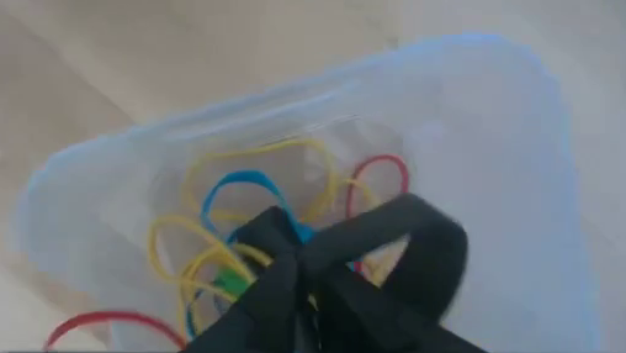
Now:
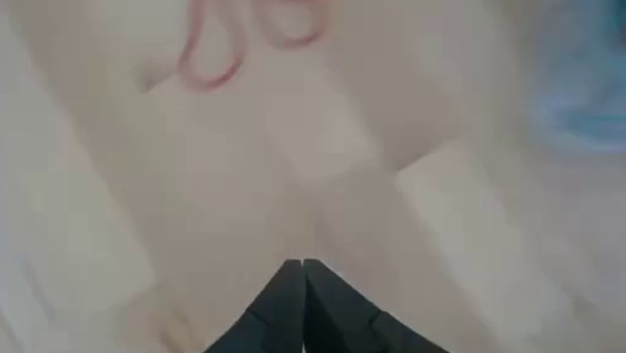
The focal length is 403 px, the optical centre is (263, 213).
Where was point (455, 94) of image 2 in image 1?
out of view
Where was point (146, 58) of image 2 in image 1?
out of view
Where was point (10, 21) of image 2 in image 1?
out of view
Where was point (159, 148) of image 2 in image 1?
out of view
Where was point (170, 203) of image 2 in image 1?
out of view
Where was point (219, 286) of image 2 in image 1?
out of view
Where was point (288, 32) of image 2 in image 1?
out of view
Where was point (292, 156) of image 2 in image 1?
out of view
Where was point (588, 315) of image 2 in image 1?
out of view
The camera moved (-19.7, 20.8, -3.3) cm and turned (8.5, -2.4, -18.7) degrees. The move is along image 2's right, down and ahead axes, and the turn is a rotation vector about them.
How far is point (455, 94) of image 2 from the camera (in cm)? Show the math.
In image 1: out of view, so can't triangulate
Estimated depth ~ 21.8 cm
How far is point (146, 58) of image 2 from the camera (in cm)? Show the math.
In image 1: out of view, so can't triangulate
Estimated depth ~ 23.1 cm
